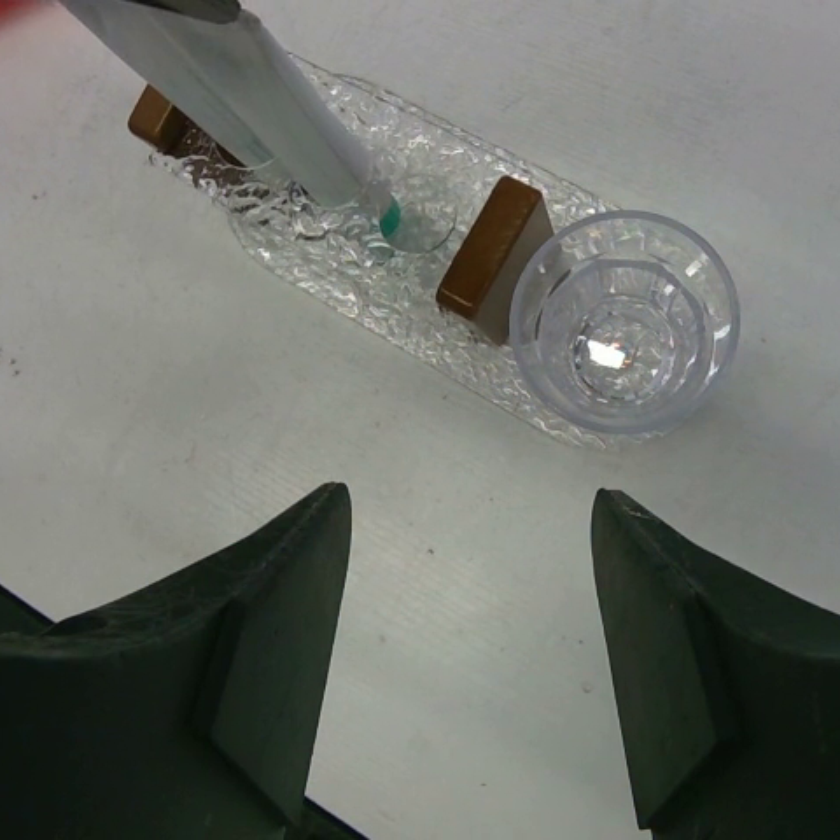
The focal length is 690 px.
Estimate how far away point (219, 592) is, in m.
0.09
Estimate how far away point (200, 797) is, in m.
0.07
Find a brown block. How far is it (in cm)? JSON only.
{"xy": [510, 228], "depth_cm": 27.4}
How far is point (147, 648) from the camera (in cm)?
6.3
